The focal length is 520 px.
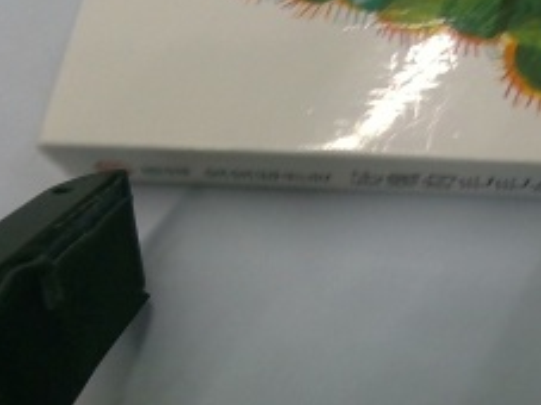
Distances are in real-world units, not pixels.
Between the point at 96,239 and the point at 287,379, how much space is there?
0.042 m

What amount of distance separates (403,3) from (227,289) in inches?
2.62

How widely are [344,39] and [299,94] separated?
0.015 m

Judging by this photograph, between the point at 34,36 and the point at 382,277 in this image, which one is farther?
the point at 34,36

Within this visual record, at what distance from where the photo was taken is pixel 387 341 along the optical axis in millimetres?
94

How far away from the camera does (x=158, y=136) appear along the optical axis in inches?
3.90

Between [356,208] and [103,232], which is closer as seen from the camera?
[103,232]

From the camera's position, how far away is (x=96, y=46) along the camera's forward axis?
0.354 ft

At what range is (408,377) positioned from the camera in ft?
0.298

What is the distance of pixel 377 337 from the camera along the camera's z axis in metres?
0.095

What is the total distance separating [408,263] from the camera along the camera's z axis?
0.098m

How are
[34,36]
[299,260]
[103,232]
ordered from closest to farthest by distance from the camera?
[103,232], [299,260], [34,36]

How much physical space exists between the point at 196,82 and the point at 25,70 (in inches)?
1.95

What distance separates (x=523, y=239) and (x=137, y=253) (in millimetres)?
72

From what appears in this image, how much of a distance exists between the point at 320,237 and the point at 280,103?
0.089ft

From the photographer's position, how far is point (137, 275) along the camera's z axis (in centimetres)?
8.9

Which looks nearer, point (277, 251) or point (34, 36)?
point (277, 251)

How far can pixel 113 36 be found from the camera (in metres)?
0.108

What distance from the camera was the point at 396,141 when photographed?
0.301 ft

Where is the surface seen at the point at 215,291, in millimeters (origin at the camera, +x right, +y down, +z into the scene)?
(-10, 17, 103)

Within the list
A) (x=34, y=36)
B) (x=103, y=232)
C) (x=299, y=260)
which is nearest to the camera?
(x=103, y=232)

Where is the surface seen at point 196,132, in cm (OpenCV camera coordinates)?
(-1.3, -1.3, 9.8)

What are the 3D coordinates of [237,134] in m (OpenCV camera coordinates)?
(-0.006, -0.012, 0.097)
